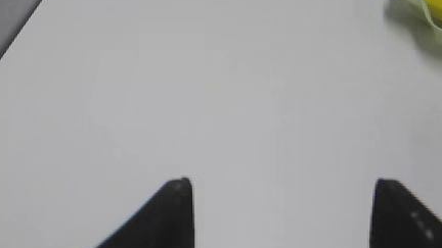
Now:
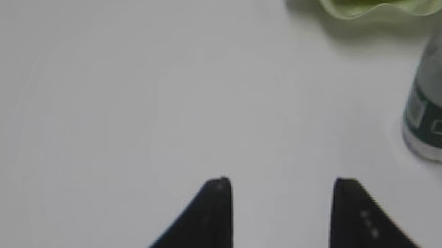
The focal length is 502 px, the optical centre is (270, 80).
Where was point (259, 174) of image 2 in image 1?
[330, 138]
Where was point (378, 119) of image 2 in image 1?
out of view
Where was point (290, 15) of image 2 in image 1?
[386, 25]
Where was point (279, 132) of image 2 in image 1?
[356, 111]
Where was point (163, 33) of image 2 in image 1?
[270, 7]
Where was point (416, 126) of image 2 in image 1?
out of view
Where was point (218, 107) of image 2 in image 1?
[305, 77]
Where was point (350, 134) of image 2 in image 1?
[420, 130]
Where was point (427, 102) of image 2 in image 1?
out of view
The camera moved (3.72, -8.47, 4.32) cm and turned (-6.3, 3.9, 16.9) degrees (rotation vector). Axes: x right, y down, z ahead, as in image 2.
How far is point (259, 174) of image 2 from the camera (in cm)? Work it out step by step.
Match in image 1: (330, 138)
Lens distortion: small
Without the rotation = (330, 138) rotated by (6.3, -3.9, -16.9) degrees = (302, 68)
Disparity in y = 68 - 174 = -106 px
Pixels from centre = 68 - 80 = -12 px
Depth = (focal length · move down - pixels from centre · move ahead) / disparity = (502 · (-8.47) - (-12) · 4.32) / (-106) = (-4251.94 - (-51.84)) / (-106) = -4200.1 / (-106) = 39.6 cm
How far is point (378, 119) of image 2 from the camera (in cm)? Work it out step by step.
Match in image 1: out of view, so can't triangulate
Depth ≈ 41.8 cm
